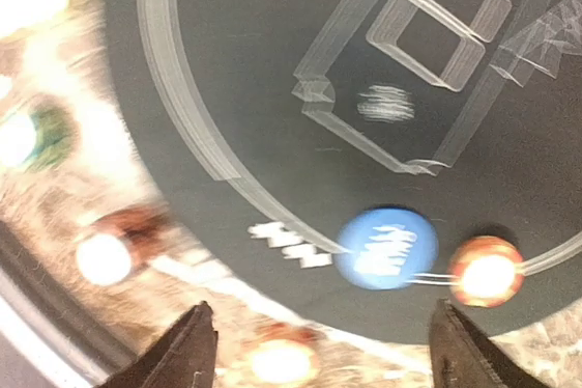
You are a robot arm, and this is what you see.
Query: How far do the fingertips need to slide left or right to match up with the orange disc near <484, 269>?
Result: Approximately 0.090 meters to the right.
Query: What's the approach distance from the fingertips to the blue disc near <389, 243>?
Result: Close to 0.084 meters.
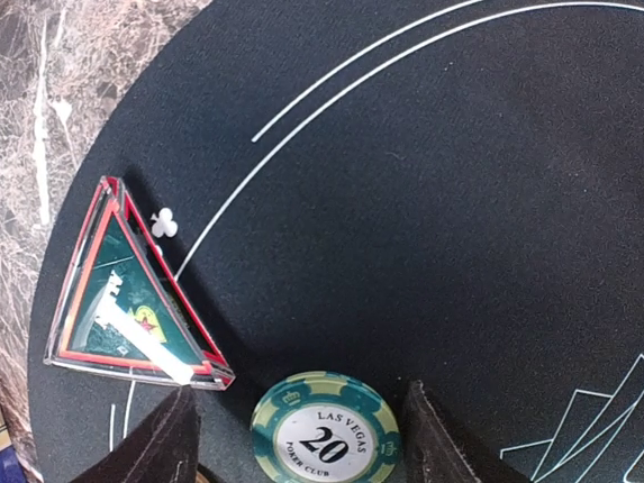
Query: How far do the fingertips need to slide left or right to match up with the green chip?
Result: Approximately 0.006 meters to the right.
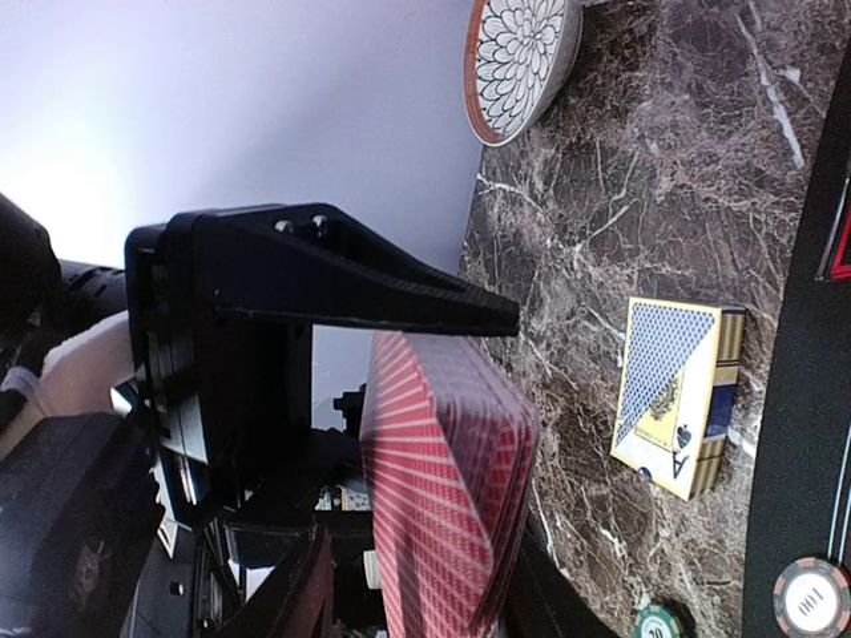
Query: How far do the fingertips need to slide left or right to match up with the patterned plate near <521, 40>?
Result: Approximately 0.097 meters to the right.
